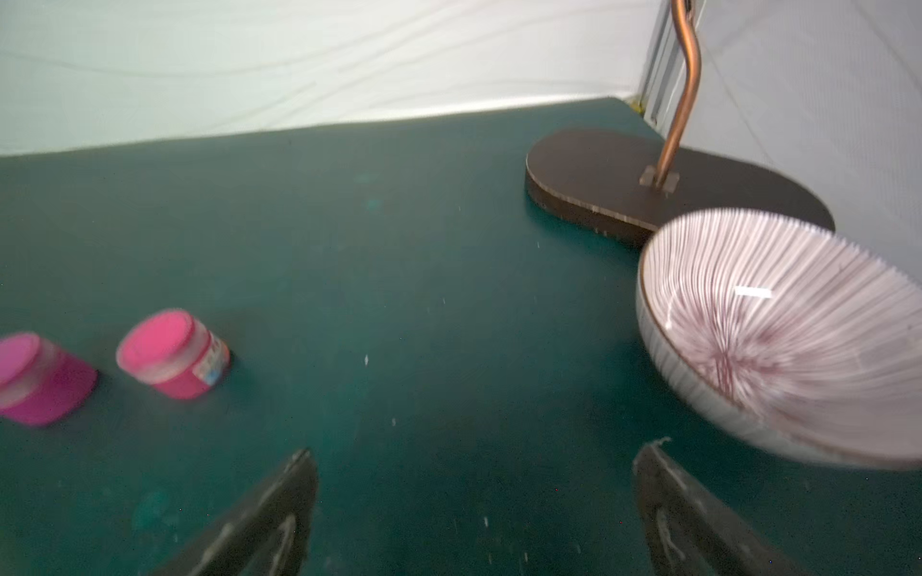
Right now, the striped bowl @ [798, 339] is 178 millimetres from the gripper tips.
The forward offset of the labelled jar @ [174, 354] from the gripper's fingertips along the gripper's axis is 71 millimetres.
